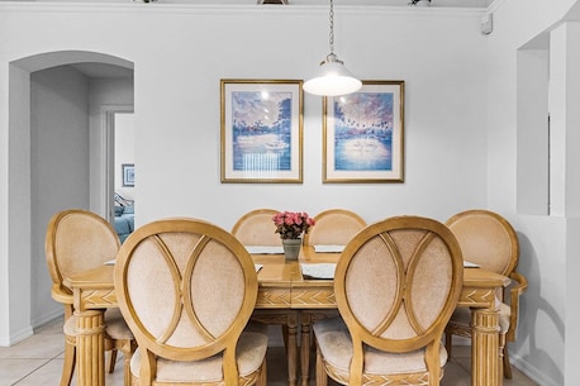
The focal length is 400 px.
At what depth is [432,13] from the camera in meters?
3.09

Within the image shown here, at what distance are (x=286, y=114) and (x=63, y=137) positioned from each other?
2.38 metres

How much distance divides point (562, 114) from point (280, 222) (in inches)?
67.6

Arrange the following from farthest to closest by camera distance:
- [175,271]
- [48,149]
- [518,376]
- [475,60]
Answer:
1. [48,149]
2. [475,60]
3. [518,376]
4. [175,271]

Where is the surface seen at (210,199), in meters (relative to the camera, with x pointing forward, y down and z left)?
(3.15, 0.05, 0.61)

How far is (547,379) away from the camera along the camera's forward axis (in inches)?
88.3

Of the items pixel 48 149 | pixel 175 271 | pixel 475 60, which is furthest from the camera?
pixel 48 149

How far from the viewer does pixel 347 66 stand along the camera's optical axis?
314cm

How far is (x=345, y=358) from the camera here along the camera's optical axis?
157 cm

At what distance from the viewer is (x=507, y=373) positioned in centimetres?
238

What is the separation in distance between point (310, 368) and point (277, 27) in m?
2.50

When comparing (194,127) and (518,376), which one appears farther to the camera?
(194,127)

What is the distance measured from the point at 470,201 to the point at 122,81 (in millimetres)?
3807

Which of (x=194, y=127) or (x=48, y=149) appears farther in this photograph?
(x=48, y=149)

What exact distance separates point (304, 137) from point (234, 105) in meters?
0.59

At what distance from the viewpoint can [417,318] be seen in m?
1.48

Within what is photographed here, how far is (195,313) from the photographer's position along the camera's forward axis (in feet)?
4.73

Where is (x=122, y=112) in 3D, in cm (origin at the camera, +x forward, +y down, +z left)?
(459, -90, 187)

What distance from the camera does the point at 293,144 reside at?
3.13 m

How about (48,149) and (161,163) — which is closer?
(161,163)

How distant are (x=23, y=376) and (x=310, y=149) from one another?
7.90ft

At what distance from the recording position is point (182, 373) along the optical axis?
1476 mm

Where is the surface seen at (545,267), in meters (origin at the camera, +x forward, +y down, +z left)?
(2.32, 0.44, -1.51)
